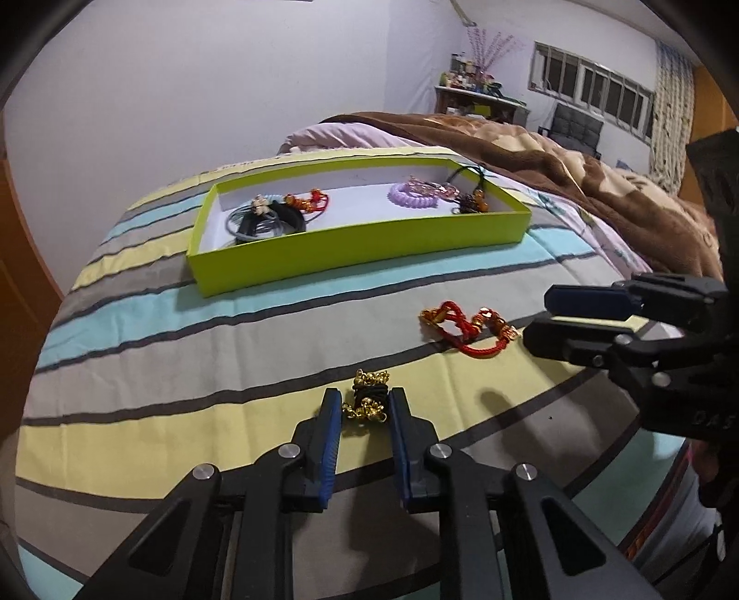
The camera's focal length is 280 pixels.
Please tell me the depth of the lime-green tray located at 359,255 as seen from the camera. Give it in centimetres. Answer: That's 19.1 centimetres.
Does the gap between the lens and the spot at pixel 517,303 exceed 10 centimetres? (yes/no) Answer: yes
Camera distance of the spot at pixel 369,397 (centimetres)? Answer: Approximately 12.2 centimetres.
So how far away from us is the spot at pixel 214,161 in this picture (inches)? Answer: Looks like 39.7 inches.
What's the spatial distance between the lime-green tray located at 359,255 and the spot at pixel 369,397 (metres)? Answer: Roughly 0.105 metres.
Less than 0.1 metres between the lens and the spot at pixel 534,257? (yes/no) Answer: no
